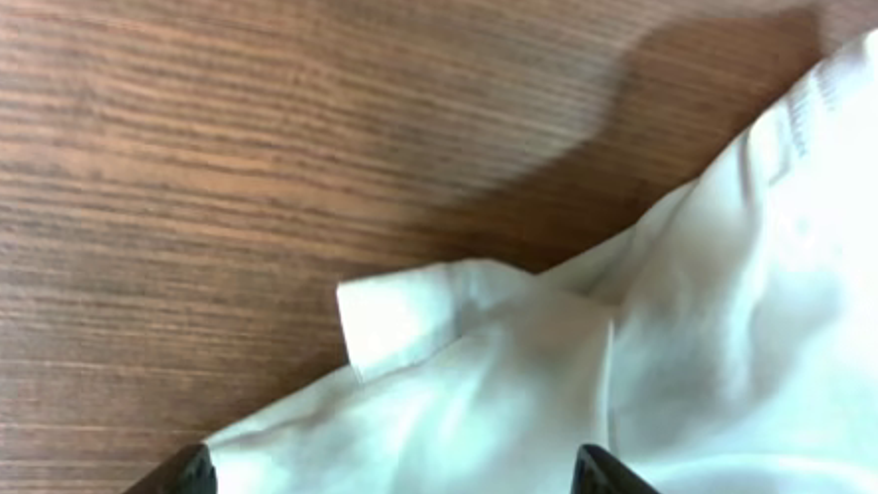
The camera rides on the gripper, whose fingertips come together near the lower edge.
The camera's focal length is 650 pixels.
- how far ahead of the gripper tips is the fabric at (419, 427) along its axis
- 0.048 metres
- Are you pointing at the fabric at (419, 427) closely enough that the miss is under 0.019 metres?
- nope
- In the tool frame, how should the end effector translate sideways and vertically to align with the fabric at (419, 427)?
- 0.006 metres to the right, 0.033 metres down
